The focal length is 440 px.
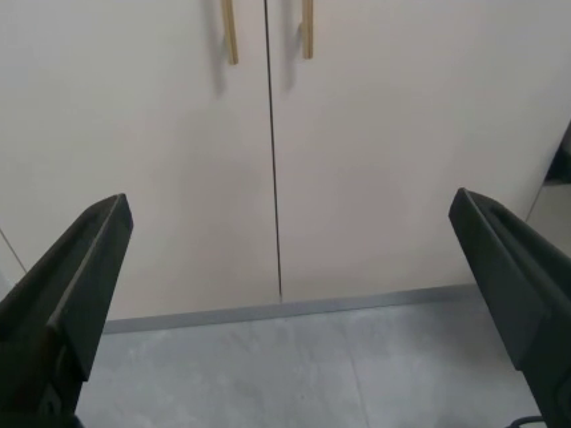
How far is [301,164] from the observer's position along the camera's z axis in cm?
59.8

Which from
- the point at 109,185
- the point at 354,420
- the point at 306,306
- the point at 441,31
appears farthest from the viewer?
the point at 306,306

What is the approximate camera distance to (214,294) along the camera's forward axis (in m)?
0.761

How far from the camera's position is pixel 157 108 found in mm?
515

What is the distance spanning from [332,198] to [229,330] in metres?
0.423

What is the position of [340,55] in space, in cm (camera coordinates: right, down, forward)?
(6.1, -18.2, 50.2)

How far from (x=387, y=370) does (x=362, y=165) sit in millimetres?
432

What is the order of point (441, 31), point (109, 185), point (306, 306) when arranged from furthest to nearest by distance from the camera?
1. point (306, 306)
2. point (109, 185)
3. point (441, 31)

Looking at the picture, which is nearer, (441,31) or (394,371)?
(441,31)

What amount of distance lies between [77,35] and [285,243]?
40.9 centimetres

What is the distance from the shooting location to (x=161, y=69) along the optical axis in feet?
1.593

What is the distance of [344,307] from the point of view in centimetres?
92.5

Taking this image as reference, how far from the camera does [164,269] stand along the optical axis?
0.702 m

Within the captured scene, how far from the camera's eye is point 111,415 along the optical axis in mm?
773

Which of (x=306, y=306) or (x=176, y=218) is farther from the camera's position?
(x=306, y=306)

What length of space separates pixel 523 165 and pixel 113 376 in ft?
2.683

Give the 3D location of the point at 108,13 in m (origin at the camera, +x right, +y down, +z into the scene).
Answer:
(-0.184, -0.208, 0.439)

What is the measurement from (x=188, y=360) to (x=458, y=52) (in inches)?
28.21

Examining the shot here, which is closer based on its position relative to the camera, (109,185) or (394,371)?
(109,185)

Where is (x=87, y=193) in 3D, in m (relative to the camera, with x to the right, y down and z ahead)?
(-0.275, -0.029, 0.582)

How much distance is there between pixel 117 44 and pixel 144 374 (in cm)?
63.9

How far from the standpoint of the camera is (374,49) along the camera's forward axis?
50.4cm

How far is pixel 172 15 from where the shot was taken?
17.69 inches
